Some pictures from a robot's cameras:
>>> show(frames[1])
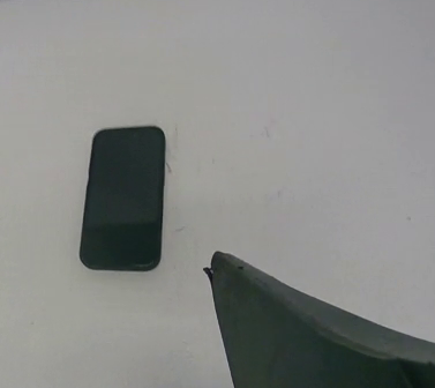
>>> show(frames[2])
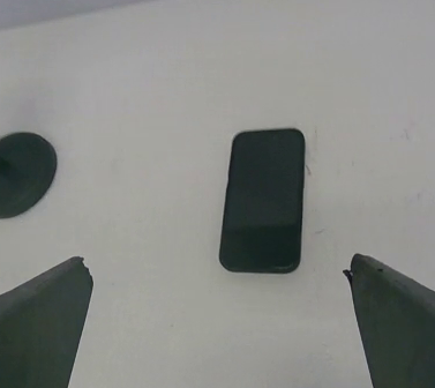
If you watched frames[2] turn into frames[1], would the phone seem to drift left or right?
left
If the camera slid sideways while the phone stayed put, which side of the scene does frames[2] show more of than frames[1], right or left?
left
